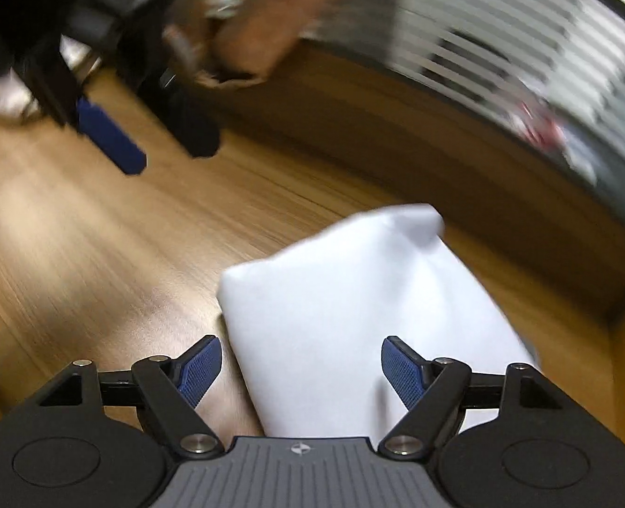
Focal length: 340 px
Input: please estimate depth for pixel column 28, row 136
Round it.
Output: ~34 cm.
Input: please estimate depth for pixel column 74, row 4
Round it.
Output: ~12 cm.
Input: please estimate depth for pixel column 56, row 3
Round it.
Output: ~12 cm.
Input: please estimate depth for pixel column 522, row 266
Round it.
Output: ~39 cm.
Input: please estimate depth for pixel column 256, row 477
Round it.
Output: ~5 cm.
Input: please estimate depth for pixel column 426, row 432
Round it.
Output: ~6 cm.
